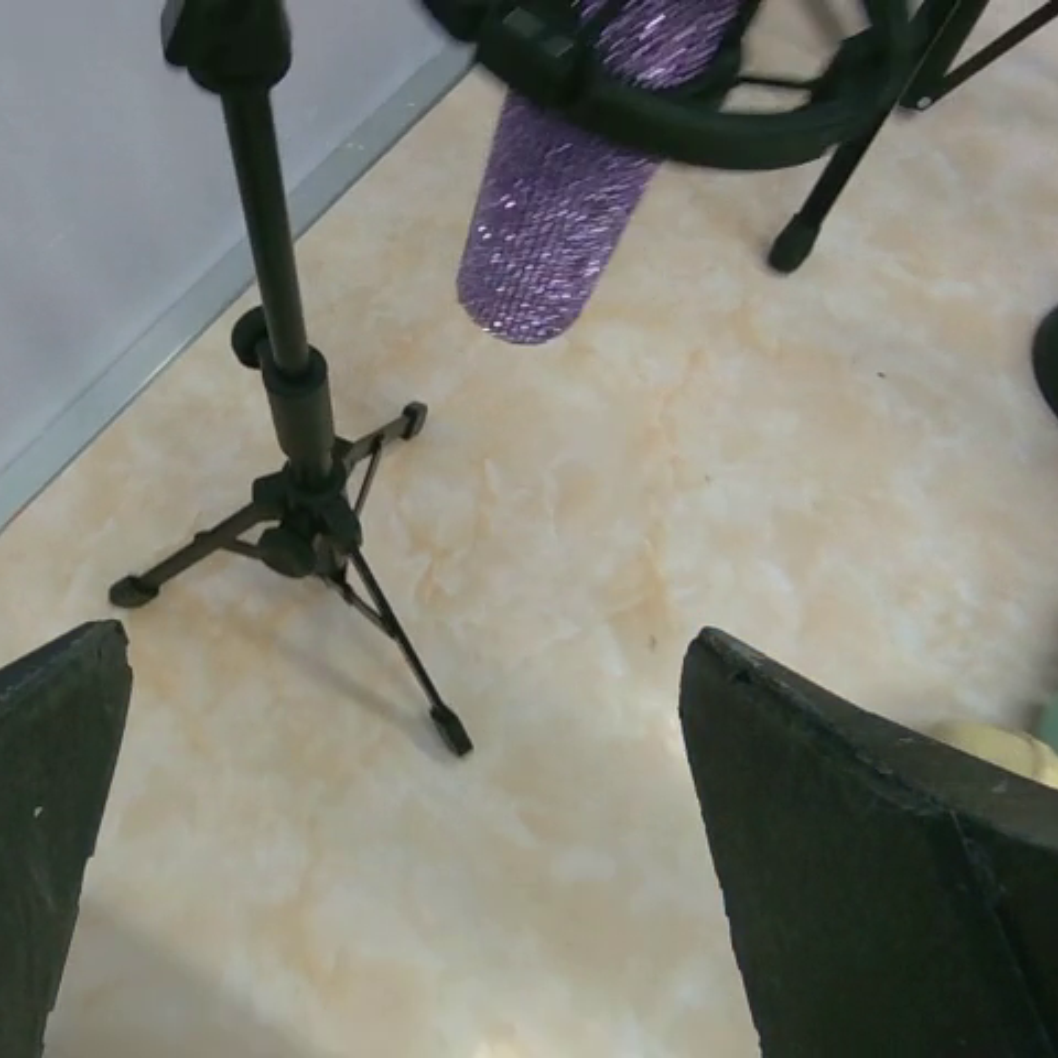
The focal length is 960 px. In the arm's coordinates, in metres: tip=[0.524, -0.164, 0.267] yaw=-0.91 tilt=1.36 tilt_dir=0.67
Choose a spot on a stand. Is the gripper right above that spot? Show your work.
Stand: pixel (239, 60)
Going straight down, the gripper lands at: (430, 879)
Offset right in the picture ≈ -0.027 m
Offset up in the picture ≈ 0.101 m
Picture right, in the arm's axes = (cos(yaw), sin(yaw)) = (cos(-0.91), sin(-0.91)) = (0.614, -0.790)
Picture up, in the arm's axes = (-sin(yaw), cos(yaw)) = (0.790, 0.614)
Move = offset right × picture right + offset up × picture up = -0.027 × (0.614, -0.790) + 0.101 × (0.790, 0.614) = (0.063, 0.083) m
Goal = tip + move = (0.524, -0.164) + (0.063, 0.083) = (0.587, -0.081) m
Length of the move = √(0.063² + 0.083²) = 0.104 m
Lined up (within 0.02 m)? 0.104 ≥ 0.02, so no
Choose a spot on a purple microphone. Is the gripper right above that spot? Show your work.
Purple microphone: pixel (563, 181)
Going straight down, the gripper lands at: (430, 879)
Offset right in the picture ≈ 0.036 m
Offset up in the picture ≈ 0.108 m
Picture right, in the arm's axes = (cos(yaw), sin(yaw)) = (cos(-0.91), sin(-0.91)) = (0.614, -0.790)
Picture up, in the arm's axes = (-sin(yaw), cos(yaw)) = (0.790, 0.614)
Move = offset right × picture right + offset up × picture up = 0.036 × (0.614, -0.790) + 0.108 × (0.790, 0.614) = (0.107, 0.038) m
Goal = tip + move = (0.524, -0.164) + (0.107, 0.038) = (0.631, -0.126) m
Length of the move = √(0.107² + 0.038²) = 0.114 m
Lined up (within 0.02 m)? 0.114 ≥ 0.02, so no
